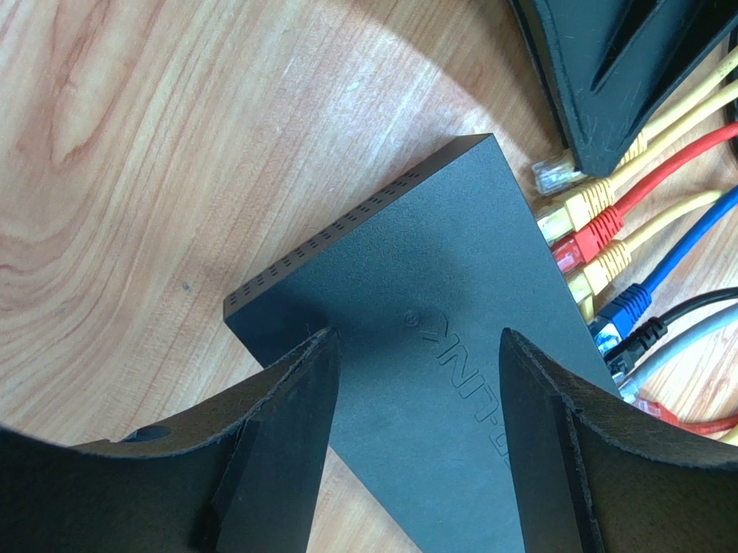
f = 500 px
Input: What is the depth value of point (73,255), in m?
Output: 0.155 meters
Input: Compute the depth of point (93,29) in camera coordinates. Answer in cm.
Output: 14.4 centimeters
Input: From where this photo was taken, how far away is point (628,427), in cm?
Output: 7.5 centimeters
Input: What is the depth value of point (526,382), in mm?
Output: 110 millimeters
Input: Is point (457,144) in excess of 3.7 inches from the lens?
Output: Yep
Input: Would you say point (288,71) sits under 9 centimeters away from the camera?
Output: Nope
